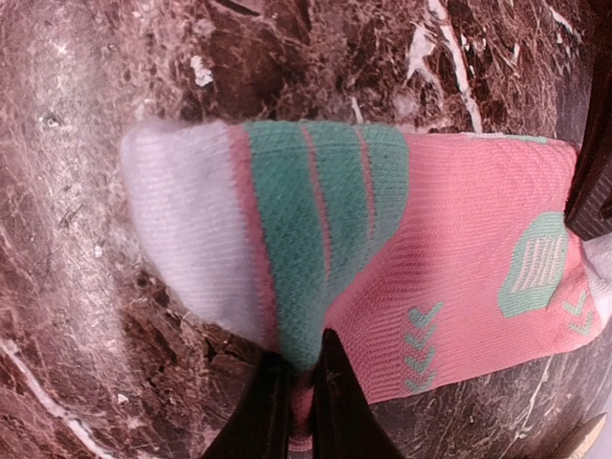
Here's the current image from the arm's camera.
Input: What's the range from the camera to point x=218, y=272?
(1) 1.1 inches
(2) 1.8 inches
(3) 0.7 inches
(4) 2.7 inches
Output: 4
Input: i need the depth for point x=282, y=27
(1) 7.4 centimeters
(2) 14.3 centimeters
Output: 1
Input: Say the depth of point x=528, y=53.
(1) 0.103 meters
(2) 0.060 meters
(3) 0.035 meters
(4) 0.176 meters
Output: 1
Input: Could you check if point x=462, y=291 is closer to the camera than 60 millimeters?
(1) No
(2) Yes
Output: 1
